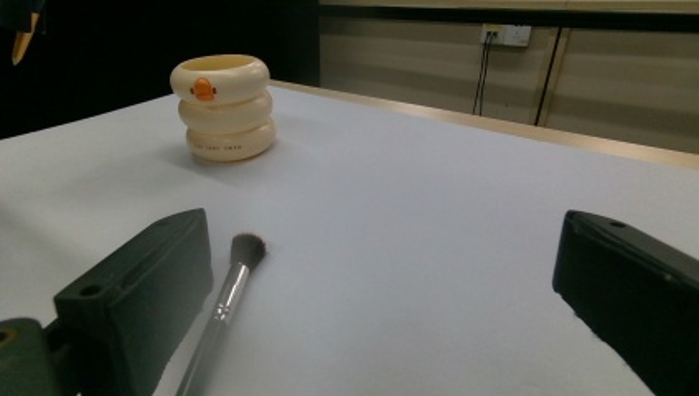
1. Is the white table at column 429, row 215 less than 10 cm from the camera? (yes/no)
No
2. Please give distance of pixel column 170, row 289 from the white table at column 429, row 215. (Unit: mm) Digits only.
255
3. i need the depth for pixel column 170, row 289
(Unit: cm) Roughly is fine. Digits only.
7
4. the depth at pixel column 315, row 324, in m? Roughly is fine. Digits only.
0.21
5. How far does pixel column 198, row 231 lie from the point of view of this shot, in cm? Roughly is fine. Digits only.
8
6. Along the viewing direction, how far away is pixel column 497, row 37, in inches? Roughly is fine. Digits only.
53
